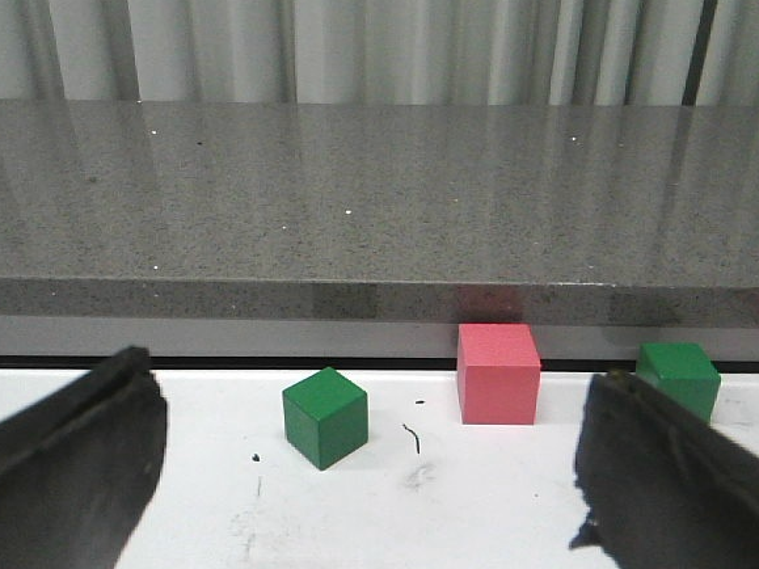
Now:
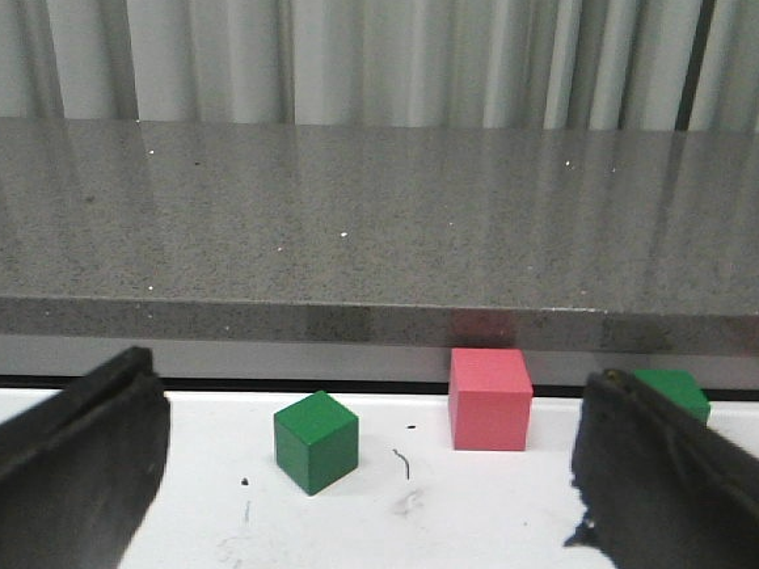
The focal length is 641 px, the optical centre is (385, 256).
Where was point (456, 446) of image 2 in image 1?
[466, 420]
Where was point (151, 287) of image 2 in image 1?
[156, 267]
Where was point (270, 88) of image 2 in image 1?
[272, 68]
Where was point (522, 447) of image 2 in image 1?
[531, 421]
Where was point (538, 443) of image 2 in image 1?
[547, 416]
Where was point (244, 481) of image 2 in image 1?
[255, 457]
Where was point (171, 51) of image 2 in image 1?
[171, 31]
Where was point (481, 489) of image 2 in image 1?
[491, 463]
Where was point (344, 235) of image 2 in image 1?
[348, 213]
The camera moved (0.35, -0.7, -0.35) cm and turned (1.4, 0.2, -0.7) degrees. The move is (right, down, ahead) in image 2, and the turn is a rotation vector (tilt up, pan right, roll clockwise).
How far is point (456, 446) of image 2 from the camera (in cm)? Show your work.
Same point in image 1: (466, 420)
Lens distortion: small
With the camera's turn undone = (466, 420) rotated by (-1.4, -0.2, 0.7) degrees = (462, 438)
Parallax in y = 438 - 446 = -8 px, too small to triangulate
Estimated depth: about 53.1 cm
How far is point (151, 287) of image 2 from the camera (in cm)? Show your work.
Same point in image 1: (156, 267)
Lens distortion: small
With the camera's turn undone = (156, 267) rotated by (-1.4, -0.2, 0.7) degrees = (153, 280)
Parallax in y = 280 - 287 = -7 px, too small to triangulate
Estimated depth: about 57.8 cm
